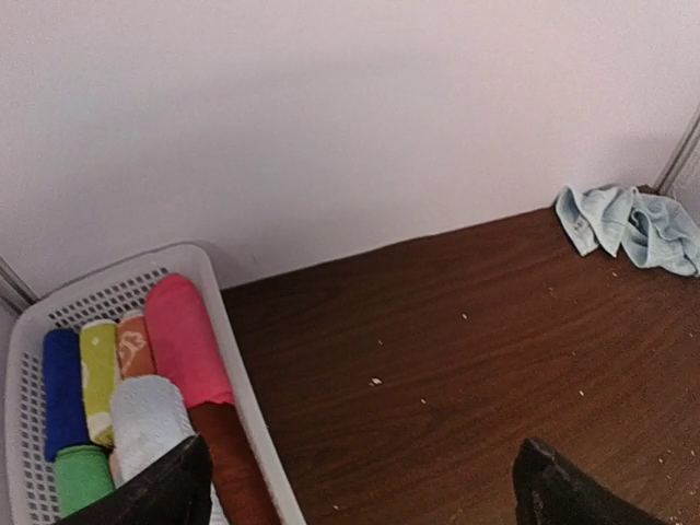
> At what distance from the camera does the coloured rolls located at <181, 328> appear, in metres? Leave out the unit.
0.330
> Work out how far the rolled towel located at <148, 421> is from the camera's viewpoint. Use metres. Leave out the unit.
0.231
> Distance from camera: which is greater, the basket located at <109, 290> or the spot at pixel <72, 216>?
basket located at <109, 290>
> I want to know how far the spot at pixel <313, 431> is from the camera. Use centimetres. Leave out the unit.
35.4
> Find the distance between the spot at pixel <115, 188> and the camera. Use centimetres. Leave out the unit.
29.8
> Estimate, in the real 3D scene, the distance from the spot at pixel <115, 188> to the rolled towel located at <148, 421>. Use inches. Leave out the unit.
8.6
